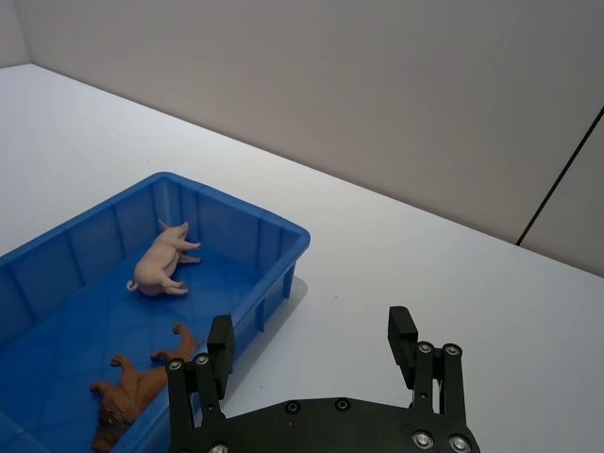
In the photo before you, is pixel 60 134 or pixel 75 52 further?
pixel 75 52

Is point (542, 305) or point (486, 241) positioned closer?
point (542, 305)

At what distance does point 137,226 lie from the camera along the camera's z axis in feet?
1.242

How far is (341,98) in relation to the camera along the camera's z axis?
0.517m

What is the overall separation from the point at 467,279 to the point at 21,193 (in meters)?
0.551

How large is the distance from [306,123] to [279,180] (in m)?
0.099

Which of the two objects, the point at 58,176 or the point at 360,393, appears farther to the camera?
the point at 58,176

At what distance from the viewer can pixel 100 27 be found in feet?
2.166

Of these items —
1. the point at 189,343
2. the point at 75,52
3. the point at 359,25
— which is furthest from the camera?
the point at 75,52

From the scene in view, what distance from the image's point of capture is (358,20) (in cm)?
45.6

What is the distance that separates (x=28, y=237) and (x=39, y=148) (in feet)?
0.663

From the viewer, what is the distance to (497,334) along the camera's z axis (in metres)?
0.373

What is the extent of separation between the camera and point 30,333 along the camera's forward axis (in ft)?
0.998

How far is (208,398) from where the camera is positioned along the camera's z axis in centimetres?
13.1

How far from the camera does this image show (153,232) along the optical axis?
40.2 cm

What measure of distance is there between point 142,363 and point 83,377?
4.2 centimetres

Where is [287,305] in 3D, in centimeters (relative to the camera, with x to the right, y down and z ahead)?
(-1.3, 7.9, 37.3)

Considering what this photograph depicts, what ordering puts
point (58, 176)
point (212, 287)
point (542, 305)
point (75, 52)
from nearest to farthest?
1. point (212, 287)
2. point (542, 305)
3. point (58, 176)
4. point (75, 52)

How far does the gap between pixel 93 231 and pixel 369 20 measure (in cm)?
39.0

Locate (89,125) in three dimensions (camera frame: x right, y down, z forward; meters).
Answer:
(-0.347, -0.165, 0.604)

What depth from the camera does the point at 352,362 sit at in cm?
33.2

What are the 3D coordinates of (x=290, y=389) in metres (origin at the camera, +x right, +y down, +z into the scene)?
(-0.009, 0.134, 0.305)

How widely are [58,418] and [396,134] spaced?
0.468 metres
